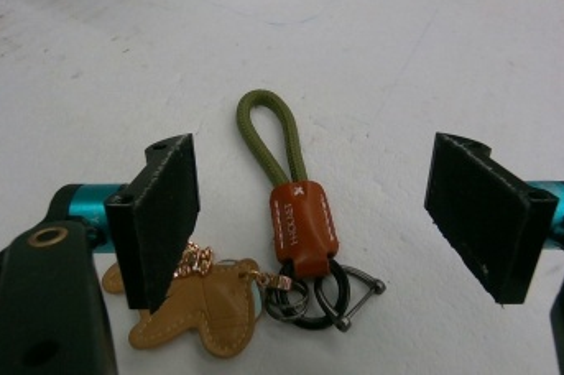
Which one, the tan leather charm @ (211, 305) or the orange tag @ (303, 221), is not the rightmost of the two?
the tan leather charm
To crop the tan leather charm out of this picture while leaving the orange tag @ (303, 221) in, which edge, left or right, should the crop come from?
left
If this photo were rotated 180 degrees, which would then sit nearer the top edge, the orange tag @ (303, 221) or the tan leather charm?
the tan leather charm
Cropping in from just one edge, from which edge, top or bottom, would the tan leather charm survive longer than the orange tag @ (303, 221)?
top
